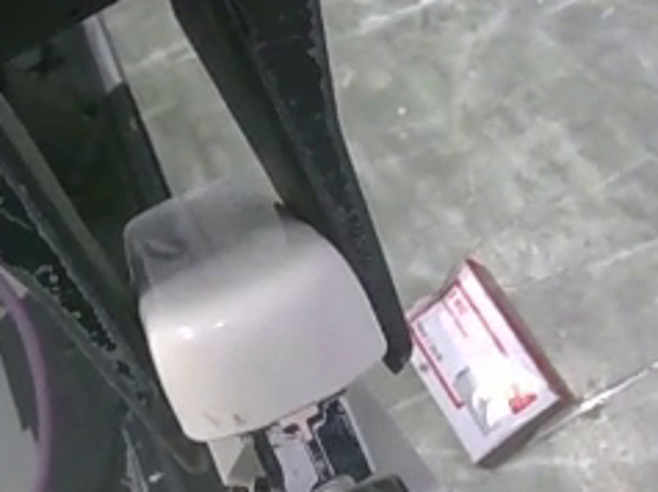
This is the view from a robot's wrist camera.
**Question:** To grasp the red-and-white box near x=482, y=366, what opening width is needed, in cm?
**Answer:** roughly 4.1 cm

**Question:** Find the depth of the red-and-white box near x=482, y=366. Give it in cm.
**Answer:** roughly 39.3 cm

